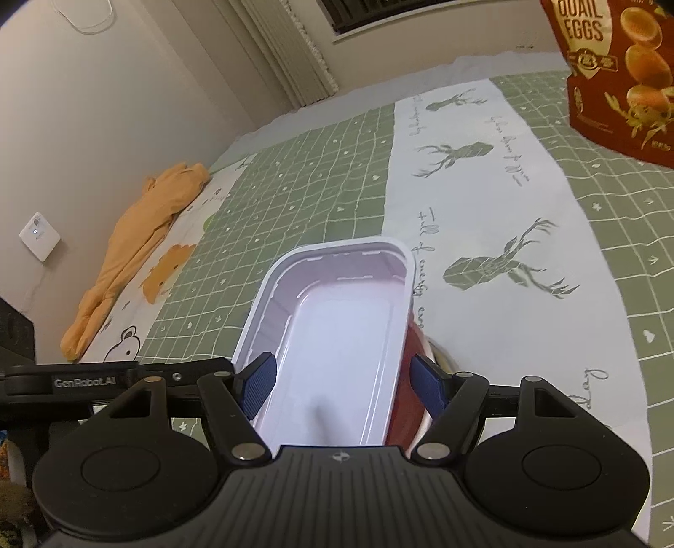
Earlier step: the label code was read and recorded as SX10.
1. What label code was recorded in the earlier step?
SX10
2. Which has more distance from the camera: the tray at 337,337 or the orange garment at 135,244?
The orange garment.
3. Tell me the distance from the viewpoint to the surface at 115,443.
Roughly 46 mm.
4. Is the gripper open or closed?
Open, with its jaws apart
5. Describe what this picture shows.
A gripper is at a pale plastic tray on a bed with a green and white deer-print cover, with an orange garment by the wall and a brown food packet on the far side.
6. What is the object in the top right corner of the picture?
It is a reddish-brown food packet with pictures of round food on it.
